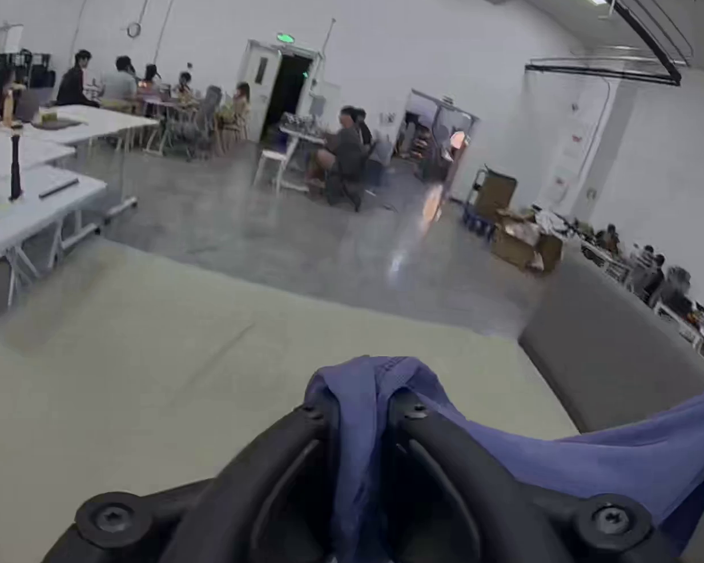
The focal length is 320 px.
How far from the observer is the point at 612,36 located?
13.425 feet

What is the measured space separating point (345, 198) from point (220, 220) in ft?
7.33

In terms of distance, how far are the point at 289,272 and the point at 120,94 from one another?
3484mm

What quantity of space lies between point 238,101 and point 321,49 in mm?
2175

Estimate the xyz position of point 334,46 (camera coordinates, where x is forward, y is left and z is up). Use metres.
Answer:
(5.300, 0.382, 4.622)

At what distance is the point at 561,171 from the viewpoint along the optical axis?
658.4 cm

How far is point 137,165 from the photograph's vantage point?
10.667 ft

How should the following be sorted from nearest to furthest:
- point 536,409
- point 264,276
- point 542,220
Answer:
point 536,409 < point 264,276 < point 542,220

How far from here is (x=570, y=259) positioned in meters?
1.23

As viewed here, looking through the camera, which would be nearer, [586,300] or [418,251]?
[586,300]

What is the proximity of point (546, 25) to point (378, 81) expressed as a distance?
178.70 inches

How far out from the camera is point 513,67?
223.74 inches

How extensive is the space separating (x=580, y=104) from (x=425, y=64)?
422.8cm

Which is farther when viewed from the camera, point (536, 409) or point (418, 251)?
point (418, 251)

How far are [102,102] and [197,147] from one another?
161.7cm

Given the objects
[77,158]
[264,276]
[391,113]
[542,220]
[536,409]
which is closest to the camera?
[536,409]

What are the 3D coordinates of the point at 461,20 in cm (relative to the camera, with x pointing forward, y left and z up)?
(512.3, -232.9, 547.3)

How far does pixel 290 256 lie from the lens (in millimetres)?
2619

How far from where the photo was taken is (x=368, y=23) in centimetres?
509.0

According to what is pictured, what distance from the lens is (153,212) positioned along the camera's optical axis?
2447mm

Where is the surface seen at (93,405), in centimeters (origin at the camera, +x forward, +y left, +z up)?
(57.2, 59.6, -30.5)

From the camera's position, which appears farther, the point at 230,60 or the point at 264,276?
the point at 230,60

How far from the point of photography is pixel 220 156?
450.2 centimetres
